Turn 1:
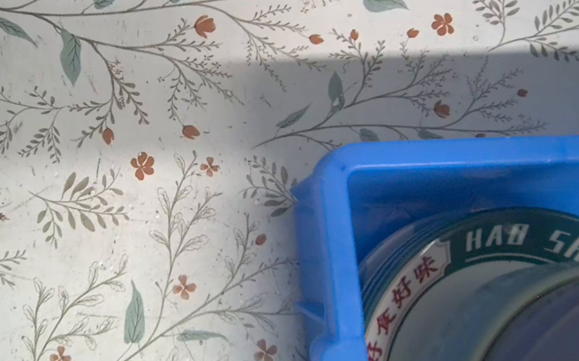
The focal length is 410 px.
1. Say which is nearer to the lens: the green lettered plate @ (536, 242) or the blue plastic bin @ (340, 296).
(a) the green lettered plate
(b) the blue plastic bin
b
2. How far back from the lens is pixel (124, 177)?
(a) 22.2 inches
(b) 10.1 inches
b
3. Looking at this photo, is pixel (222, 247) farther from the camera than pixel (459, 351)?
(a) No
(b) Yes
b
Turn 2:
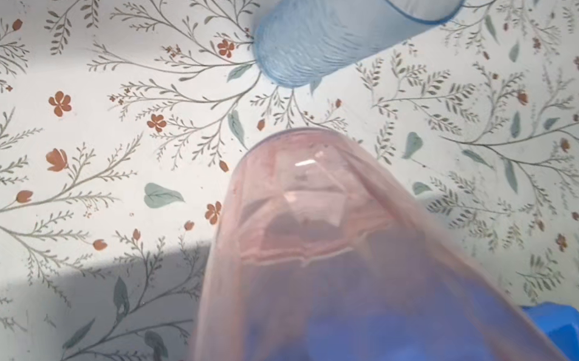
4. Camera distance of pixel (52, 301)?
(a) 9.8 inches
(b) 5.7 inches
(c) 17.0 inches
a
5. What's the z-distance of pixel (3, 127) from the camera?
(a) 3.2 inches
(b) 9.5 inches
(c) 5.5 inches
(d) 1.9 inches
b
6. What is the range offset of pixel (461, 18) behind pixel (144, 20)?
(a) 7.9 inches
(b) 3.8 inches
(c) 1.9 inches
a
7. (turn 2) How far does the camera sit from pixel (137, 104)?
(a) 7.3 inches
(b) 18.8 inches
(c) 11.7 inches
c
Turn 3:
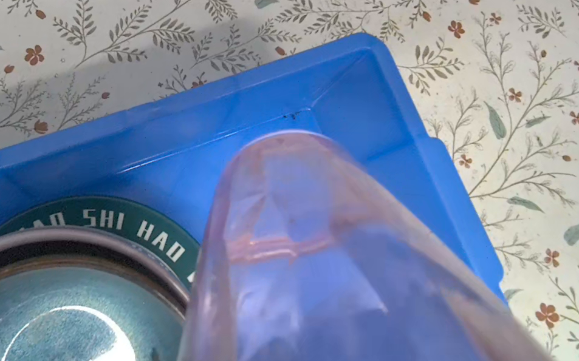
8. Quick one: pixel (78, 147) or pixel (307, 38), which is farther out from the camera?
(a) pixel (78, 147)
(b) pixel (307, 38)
b
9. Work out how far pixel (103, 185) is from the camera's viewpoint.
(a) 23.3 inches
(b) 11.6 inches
b
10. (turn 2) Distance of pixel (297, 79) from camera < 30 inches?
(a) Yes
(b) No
a
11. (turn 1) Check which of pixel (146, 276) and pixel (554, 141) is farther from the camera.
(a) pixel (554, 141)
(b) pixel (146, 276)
b
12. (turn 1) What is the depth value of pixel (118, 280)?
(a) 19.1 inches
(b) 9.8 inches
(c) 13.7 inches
b
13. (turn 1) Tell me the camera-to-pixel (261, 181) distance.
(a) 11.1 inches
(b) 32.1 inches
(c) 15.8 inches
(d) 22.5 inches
a
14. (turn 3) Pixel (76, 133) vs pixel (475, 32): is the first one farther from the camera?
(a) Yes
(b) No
b
